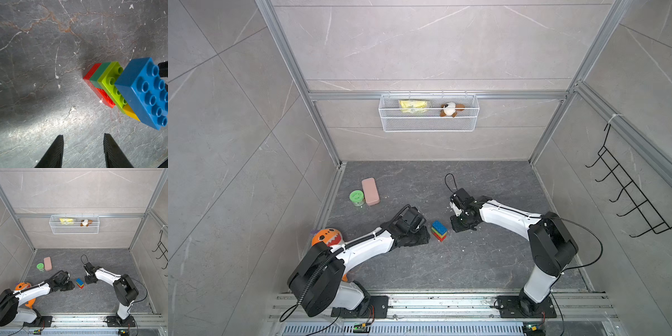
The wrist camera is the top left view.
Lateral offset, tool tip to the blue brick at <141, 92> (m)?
About 0.048 m right, I think.
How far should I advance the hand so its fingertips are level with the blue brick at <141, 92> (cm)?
That'd be 0.8 cm.
